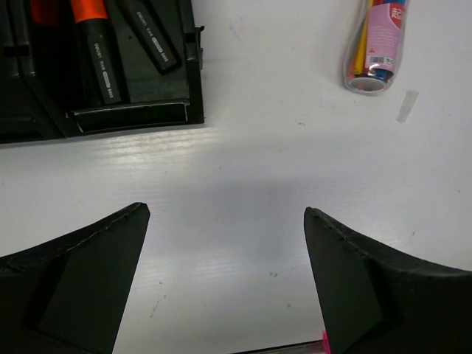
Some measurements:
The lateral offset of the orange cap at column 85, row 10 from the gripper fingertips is 126 millimeters to the left.
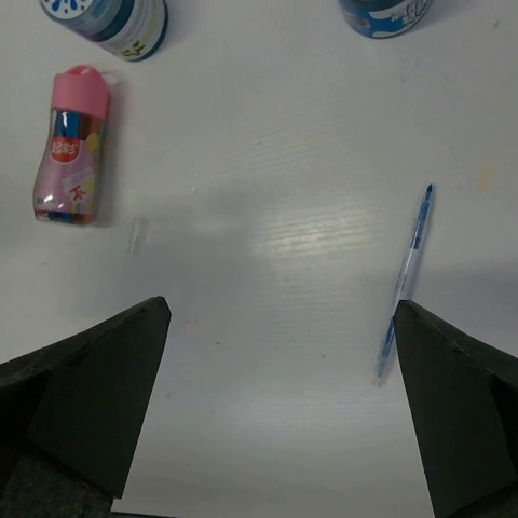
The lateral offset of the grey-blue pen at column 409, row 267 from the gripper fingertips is 83 millimeters to the right.
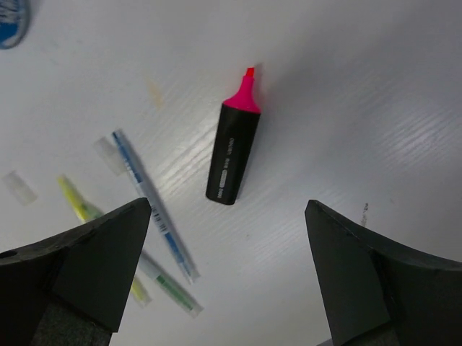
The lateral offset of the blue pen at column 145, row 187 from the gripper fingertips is 71 millimeters to the left.
